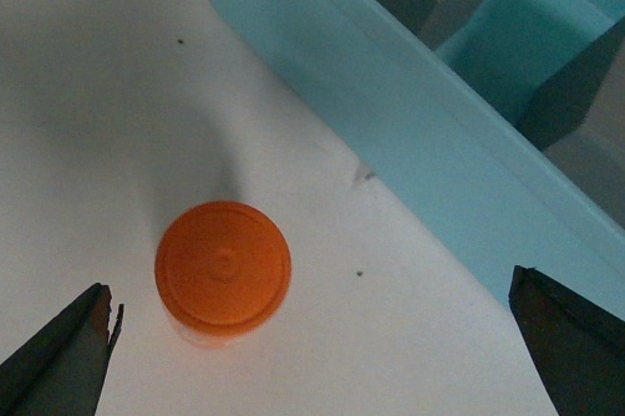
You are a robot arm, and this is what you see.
- How far am I from the cylinder at pixel column 223, row 270, measured at the fingertips (cm)?
- 6.6 cm.
